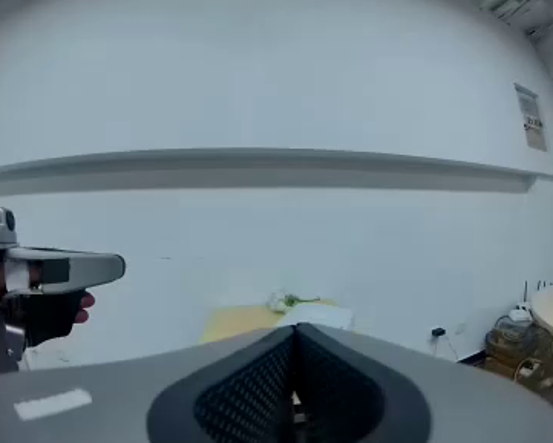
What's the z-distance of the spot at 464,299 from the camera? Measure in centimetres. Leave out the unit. 125.5
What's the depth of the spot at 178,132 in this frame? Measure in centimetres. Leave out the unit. 94.9
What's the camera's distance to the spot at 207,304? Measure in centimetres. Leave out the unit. 113.7
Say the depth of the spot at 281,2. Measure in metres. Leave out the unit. 0.969
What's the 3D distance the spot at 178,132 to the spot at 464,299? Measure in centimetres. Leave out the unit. 197.6
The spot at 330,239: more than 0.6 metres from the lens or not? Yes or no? yes
